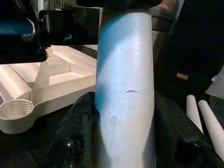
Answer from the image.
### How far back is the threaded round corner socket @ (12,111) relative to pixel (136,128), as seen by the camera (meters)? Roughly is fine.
0.19

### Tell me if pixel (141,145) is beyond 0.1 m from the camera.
No

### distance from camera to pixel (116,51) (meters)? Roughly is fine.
0.09

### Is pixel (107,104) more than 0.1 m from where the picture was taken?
No

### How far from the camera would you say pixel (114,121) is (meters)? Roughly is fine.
0.08

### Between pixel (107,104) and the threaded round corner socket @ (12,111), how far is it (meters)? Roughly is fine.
0.27

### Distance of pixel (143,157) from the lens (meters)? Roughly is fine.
0.08

